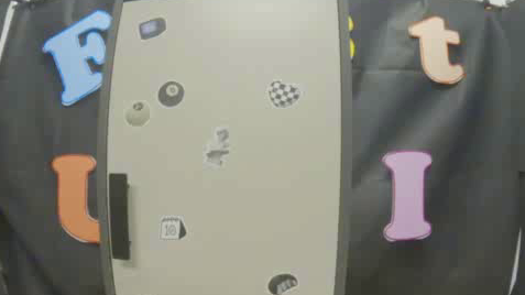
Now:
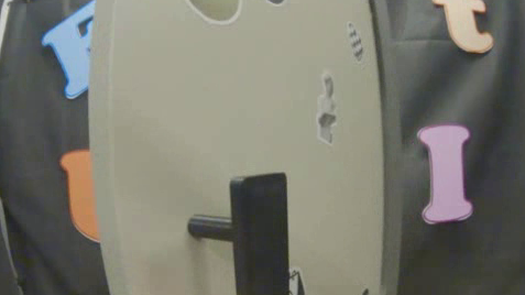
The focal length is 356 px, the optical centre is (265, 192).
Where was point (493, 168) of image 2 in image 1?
[454, 193]
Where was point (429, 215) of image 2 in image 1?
[389, 233]
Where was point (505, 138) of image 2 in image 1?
[467, 164]
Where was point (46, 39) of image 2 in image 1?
[47, 46]
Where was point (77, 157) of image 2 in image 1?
[69, 161]
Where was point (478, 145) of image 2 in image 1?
[440, 171]
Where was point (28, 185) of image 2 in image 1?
[19, 184]
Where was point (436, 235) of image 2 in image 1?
[395, 252]
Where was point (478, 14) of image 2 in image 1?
[452, 46]
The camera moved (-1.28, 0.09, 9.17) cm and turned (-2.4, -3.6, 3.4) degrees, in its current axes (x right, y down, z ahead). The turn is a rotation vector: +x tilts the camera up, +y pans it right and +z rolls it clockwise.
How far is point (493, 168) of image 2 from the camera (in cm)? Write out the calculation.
In image 1: (454, 193)
Lens distortion: too large to triangulate
Depth by eye ≈ 91.0 cm
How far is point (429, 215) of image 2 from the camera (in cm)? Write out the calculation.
In image 1: (389, 233)
Lens distortion: too large to triangulate
Depth by eye ≈ 94.1 cm
